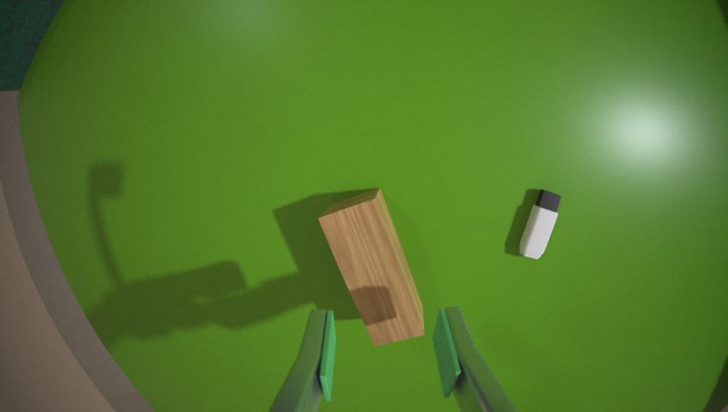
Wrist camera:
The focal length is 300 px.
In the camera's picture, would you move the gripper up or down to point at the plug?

For the fingers to point right at the plug, the wrist-cam view says move up.

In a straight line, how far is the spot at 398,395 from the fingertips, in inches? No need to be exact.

Distance from the fingertips to the spot at 398,395: 6 inches.

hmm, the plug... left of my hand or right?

In this image, the plug sits on the gripper's right.

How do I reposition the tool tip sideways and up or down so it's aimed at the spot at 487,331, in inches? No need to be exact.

To face the spot at 487,331 head-on, the hand should translate 3 inches to the right and 3 inches down.

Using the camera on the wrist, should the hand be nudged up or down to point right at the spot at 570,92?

For the fingers to point right at the spot at 570,92, the wrist-cam view says move up.

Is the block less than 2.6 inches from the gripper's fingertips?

yes

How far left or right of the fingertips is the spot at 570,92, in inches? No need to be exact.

Seen from the wrist camera, the spot at 570,92 is offset from the fingertips by 5 inches to the right.

